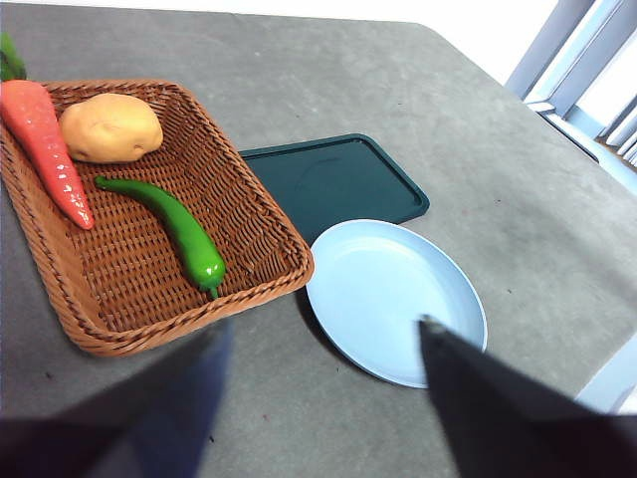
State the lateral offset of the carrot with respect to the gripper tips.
0.231 metres left.

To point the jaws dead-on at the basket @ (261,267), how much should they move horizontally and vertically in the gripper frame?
0.060 metres left / 0.098 metres down.

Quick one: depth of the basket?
~0.415 metres.

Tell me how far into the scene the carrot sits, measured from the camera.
~0.374 metres.

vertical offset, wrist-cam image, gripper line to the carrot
0.014 metres up.

